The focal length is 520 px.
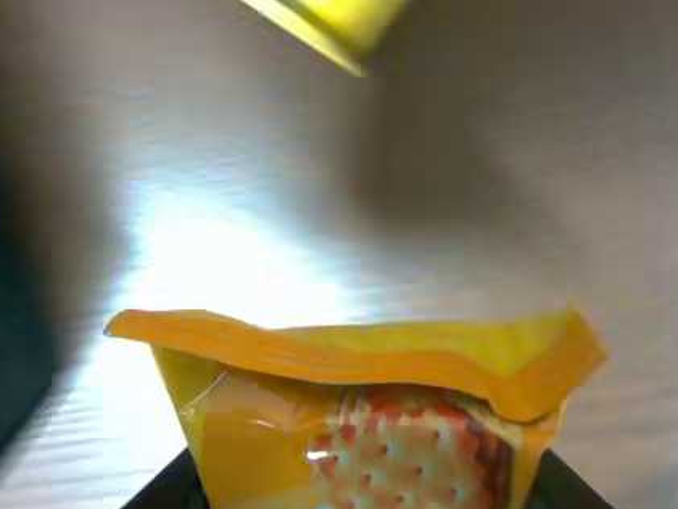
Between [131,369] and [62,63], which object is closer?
[62,63]

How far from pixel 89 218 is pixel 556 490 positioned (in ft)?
0.426

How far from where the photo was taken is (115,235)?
14.5cm

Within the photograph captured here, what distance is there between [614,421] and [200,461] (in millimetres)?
155

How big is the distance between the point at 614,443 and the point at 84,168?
188 mm

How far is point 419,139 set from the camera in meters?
0.135

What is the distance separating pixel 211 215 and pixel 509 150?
0.081 metres

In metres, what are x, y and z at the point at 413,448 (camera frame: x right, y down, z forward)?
(0.009, 0.024, 0.065)

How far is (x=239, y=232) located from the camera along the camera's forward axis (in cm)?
14.5

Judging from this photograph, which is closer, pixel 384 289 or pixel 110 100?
pixel 110 100

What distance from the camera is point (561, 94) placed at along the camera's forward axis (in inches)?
5.14

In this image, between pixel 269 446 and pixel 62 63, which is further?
pixel 62 63

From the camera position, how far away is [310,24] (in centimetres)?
11.1

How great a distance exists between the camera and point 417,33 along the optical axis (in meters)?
0.125

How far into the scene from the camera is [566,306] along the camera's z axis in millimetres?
155

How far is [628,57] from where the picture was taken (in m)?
0.127

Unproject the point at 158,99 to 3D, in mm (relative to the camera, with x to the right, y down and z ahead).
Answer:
(-45, -38, 131)

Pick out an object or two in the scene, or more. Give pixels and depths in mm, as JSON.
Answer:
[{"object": "orange cracker packet", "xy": [361, 426], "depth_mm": 64}]
